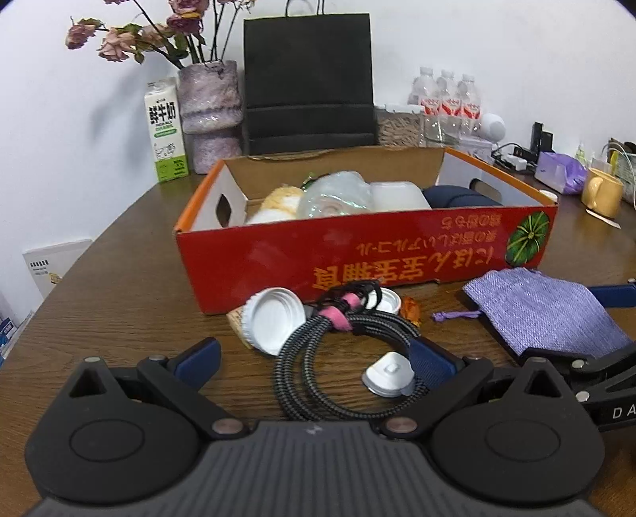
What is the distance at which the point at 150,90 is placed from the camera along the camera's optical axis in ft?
1.578

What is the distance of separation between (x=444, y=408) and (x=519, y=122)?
3.040 ft

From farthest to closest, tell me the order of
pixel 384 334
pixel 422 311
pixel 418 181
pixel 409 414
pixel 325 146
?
1. pixel 325 146
2. pixel 418 181
3. pixel 422 311
4. pixel 384 334
5. pixel 409 414

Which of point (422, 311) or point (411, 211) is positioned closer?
point (411, 211)

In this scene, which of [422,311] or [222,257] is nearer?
[222,257]

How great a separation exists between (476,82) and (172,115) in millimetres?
745

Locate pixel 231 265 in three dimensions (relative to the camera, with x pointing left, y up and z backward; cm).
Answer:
(5.5, 0.0, -18.9)

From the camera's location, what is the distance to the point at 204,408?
0.217 feet

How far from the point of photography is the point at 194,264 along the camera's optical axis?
0.185 meters

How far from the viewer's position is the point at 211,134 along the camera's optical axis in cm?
53.1

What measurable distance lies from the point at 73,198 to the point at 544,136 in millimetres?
1410

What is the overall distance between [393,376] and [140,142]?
768mm

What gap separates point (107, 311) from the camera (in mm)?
222

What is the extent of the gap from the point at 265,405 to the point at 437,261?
0.520 feet

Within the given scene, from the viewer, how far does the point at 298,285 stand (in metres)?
0.207

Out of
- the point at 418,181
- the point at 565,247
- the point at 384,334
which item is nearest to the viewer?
the point at 384,334

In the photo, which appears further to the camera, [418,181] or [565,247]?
[418,181]

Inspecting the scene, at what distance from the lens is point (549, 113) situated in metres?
0.616

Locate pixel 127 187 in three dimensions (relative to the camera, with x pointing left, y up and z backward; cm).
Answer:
(51.0, 21.5, -67.1)

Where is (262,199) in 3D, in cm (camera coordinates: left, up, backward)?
(7.3, 9.1, -39.5)

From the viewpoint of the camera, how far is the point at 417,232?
19.5 cm

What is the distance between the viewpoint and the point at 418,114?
541 mm

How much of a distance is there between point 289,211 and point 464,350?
169 millimetres
